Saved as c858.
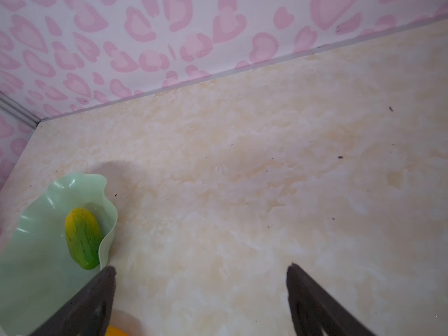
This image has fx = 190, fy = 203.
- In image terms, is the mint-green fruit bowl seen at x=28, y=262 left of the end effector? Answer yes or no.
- yes
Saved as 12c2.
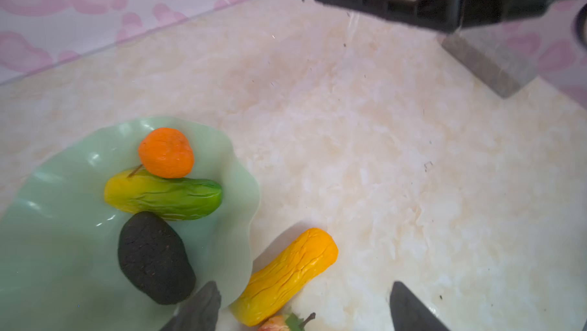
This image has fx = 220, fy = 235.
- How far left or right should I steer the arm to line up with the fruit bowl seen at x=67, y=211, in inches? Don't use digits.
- left by nine inches
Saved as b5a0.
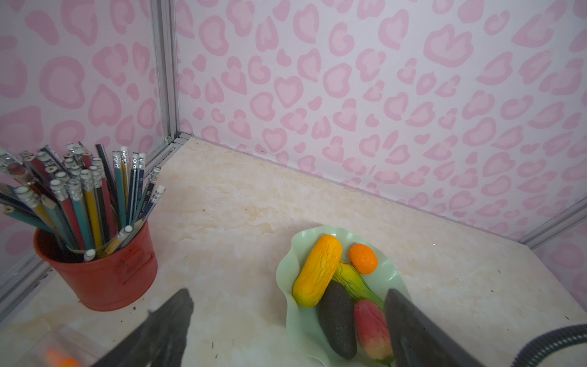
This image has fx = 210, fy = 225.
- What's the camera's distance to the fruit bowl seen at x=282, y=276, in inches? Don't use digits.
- twelve inches
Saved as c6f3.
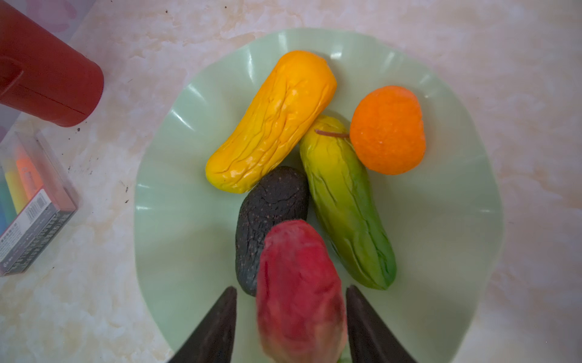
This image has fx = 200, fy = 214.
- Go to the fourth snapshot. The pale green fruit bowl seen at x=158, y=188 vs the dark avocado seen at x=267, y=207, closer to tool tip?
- the dark avocado
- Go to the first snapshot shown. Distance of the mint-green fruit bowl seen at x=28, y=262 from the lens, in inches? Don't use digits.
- thirteen inches
